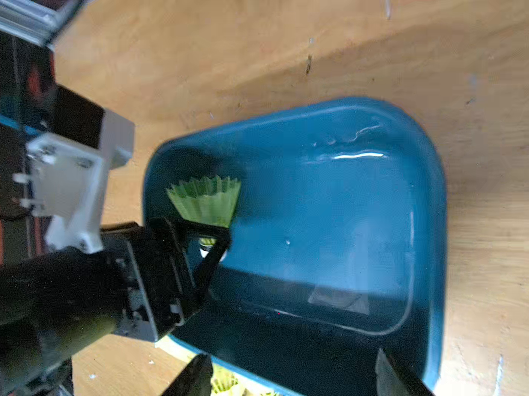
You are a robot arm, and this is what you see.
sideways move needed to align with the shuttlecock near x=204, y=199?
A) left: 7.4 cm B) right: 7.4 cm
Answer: A
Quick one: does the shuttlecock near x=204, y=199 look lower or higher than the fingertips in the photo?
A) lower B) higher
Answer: B
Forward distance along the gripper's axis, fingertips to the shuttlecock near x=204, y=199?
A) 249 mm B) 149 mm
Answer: B
